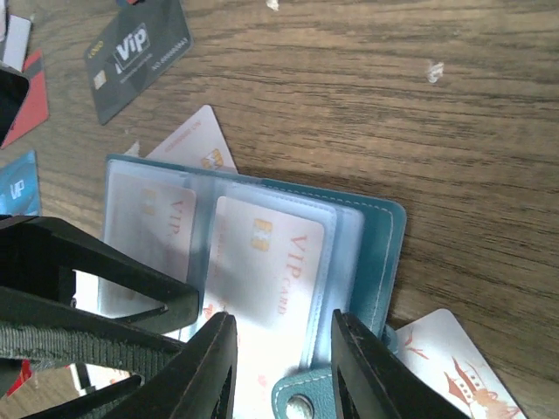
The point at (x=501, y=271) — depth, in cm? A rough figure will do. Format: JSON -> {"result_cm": 10}
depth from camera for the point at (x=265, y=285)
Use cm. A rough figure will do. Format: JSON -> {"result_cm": 13}
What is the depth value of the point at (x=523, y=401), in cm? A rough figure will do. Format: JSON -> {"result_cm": 10}
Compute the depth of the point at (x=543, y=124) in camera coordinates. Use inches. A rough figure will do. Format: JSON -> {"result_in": 4}
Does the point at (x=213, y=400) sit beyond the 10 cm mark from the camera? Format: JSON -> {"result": false}
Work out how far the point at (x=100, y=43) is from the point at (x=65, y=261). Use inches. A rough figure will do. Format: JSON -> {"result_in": 6}
